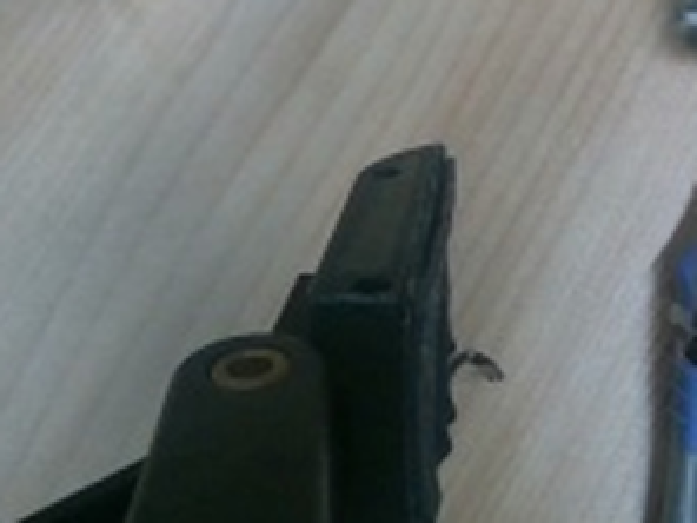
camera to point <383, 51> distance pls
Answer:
0.173 meters.
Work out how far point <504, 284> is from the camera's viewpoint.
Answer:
0.170 meters.
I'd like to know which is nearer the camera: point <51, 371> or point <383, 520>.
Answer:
Point <383, 520>.
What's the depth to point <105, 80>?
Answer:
0.178 meters.
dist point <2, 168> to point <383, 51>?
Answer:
0.075 meters.
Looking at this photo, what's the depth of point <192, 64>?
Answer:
0.177 meters.
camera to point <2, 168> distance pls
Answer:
0.180 meters.
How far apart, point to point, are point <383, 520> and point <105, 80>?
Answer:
0.122 meters.
